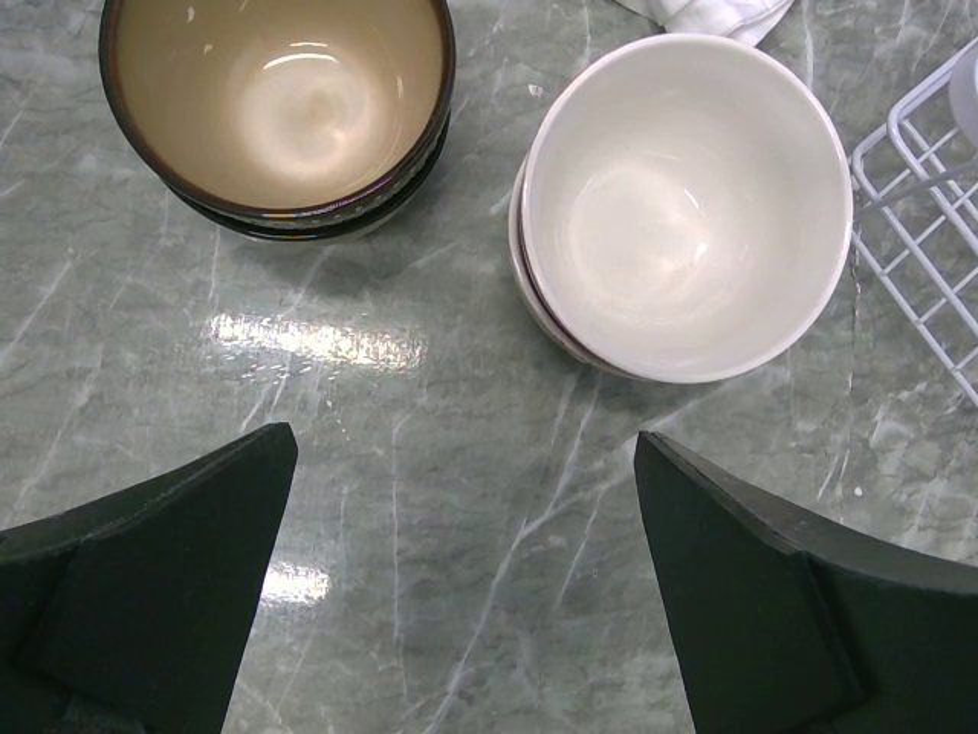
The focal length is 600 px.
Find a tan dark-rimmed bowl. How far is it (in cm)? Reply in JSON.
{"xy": [291, 118], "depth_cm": 23.9}
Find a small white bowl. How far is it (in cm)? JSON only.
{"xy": [688, 214], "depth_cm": 25.1}
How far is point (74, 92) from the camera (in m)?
0.260
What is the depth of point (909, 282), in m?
0.313
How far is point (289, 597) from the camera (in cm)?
25.7
